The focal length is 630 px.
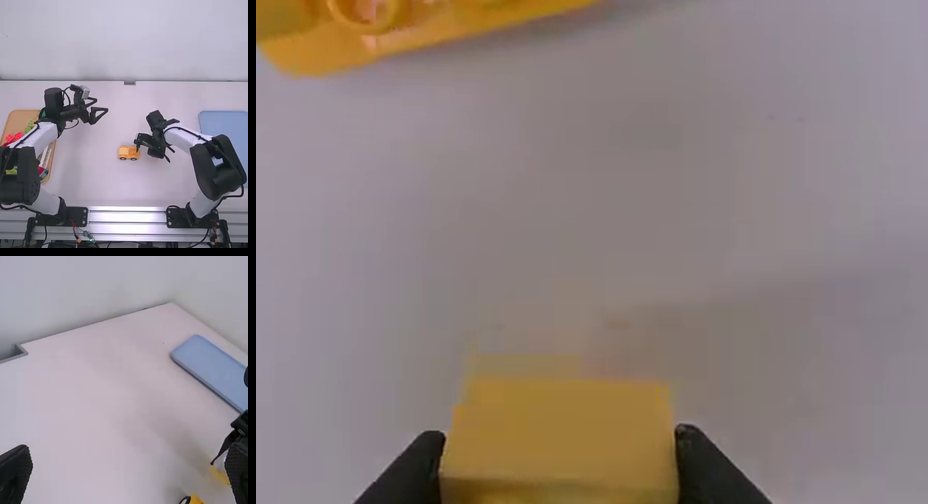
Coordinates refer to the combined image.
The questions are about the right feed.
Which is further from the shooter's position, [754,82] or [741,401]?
[741,401]

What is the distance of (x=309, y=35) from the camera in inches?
3.09

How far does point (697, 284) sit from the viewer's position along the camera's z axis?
0.116 m

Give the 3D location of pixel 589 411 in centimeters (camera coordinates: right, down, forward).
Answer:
(-0.1, 2.3, 9.3)

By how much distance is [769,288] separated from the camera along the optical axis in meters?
0.117

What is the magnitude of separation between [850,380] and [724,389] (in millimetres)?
24

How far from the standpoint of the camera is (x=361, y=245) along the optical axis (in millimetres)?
111

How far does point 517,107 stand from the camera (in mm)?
103

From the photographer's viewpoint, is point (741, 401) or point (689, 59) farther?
point (741, 401)

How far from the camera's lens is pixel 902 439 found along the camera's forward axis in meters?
0.130

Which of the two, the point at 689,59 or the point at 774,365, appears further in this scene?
the point at 774,365

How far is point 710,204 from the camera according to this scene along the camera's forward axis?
0.111 metres

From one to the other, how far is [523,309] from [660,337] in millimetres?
26

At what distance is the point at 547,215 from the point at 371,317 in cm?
3.9

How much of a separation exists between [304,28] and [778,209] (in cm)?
8.1

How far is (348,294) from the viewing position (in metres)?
0.114

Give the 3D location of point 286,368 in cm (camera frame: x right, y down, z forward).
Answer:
(-6.0, 2.3, 11.9)
